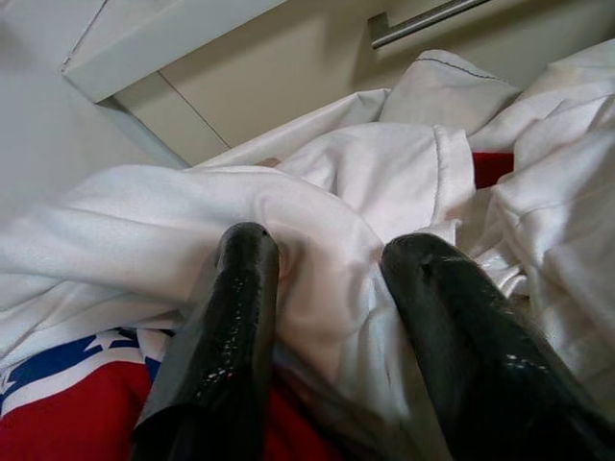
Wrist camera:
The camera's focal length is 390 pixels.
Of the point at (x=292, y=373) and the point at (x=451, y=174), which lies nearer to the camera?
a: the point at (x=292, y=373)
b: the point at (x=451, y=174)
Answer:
a
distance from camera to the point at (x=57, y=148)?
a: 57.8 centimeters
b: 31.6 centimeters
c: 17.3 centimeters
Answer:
b
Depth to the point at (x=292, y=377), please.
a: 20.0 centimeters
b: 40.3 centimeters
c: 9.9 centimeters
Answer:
c
